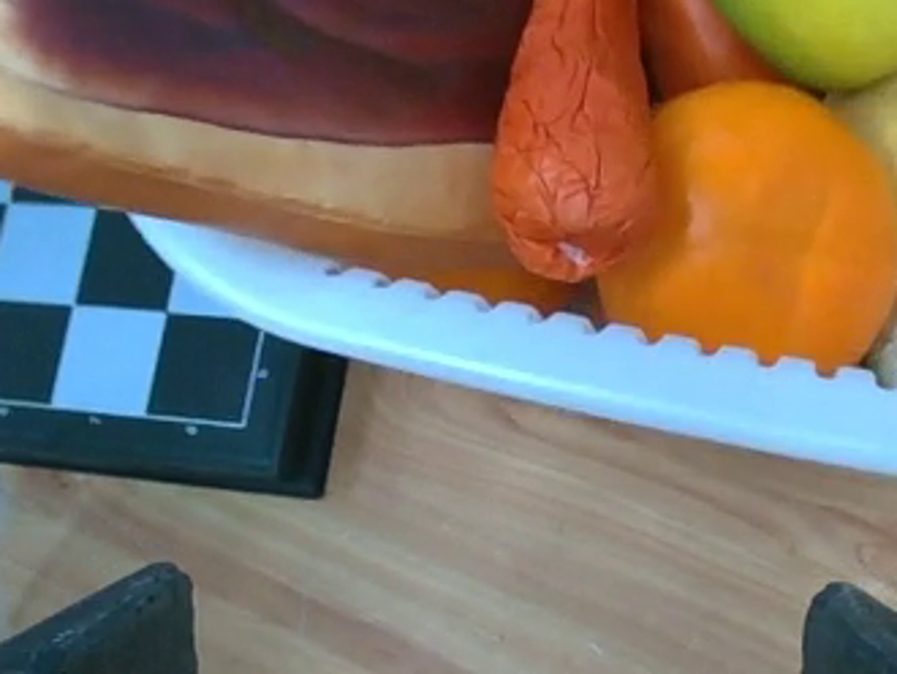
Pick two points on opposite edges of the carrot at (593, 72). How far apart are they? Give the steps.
True size ≈ 3.1 cm
Edge pixels: (512, 72), (645, 72)
Apparent size = 645 − 512 = 133 px
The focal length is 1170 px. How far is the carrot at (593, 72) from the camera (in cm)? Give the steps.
Distance = focal length × true size ÷ apparent size = 1170 × 3.1 ÷ 133 = 27.3 cm
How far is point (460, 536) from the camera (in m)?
0.386
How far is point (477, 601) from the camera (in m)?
0.380
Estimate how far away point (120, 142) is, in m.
0.216
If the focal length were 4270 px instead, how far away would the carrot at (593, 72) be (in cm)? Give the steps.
Distance = focal length × true size ÷ apparent size = 4270 × 3.1 ÷ 133 = 99.5 cm
